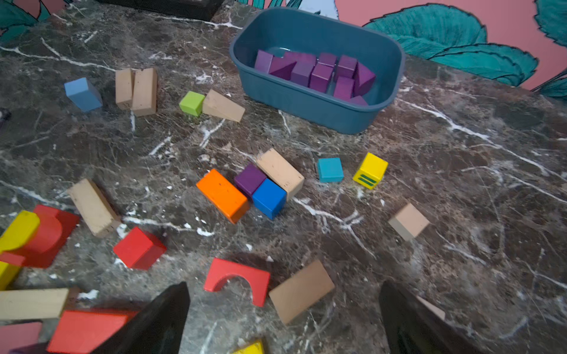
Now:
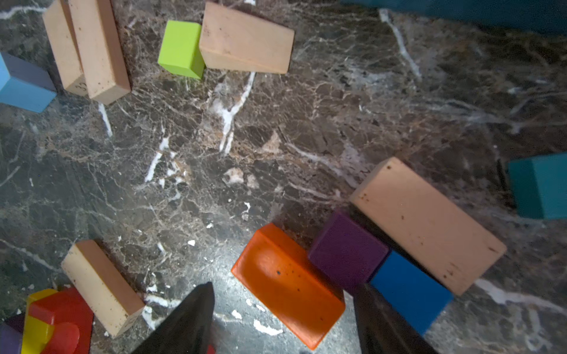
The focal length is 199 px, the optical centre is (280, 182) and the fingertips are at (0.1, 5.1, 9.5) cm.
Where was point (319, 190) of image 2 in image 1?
[245, 167]
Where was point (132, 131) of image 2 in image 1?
[148, 130]
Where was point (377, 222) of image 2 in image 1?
[263, 168]
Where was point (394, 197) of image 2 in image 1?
[270, 160]
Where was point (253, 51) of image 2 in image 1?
[226, 110]
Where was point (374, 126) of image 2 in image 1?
[272, 146]
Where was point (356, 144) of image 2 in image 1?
[264, 151]
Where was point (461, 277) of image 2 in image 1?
[289, 185]
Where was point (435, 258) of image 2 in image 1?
[281, 179]
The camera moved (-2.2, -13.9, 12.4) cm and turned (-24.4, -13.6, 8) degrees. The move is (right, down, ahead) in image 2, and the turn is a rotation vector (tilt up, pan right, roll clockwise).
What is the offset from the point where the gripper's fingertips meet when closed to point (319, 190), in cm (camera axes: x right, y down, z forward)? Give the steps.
Match in image 1: (245, 167)
Lens distortion: small
With the camera's turn undone = (245, 167) rotated by (24.4, 13.6, -8) degrees = (283, 76)
Shift in y = 76 - 190 = -114 px
Pixels from centre = 76 - 182 = -106 px
Depth = (focal length * move down - pixels from centre * move ahead) / shift = (199 * (-13.9) - (-106) * 12.4) / (-114) = (-2766.1 - (-1314.4)) / (-114) = -1451.7 / (-114) = 12.7 cm
Right of the camera = (x - centre x) * depth / focal length = (319 - 280) * 12.7 / 199 = 2.5 cm
Down from the camera = (y - centre y) * depth / focal length = (190 - 182) * 12.7 / 199 = 0.5 cm
From the fingertips = (right, down, depth) - fingertips = (2.5, 0.5, 12.7) - (0.1, 5.1, 9.5) = (2.4, -4.6, 3.2) cm
If I closed now, would that point be between the fingertips? no
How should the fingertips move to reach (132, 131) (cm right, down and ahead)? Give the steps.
Match in image 1: (148, 130)
Lens distortion: small
With the camera's turn undone = (148, 130) rotated by (24.4, 13.6, -8) degrees = (178, 56)
Shift in y = 56 - 131 = -75 px
Pixels from centre = 56 - 182 = -126 px
Depth = (focal length * move down - pixels from centre * move ahead) / shift = (199 * (-13.9) - (-126) * 12.4) / (-75) = (-2766.1 - (-1562.4)) / (-75) = -1203.7 / (-75) = 16.0 cm
Right of the camera ~ -12.0 cm
Down from the camera ~ -3.9 cm
From the fingertips = (right, down, depth) - fingertips = (-12.0, -3.9, 16.0) - (0.1, 5.1, 9.5) = (-12.1, -9.0, 6.5) cm
If I closed now, would that point be between the fingertips? no
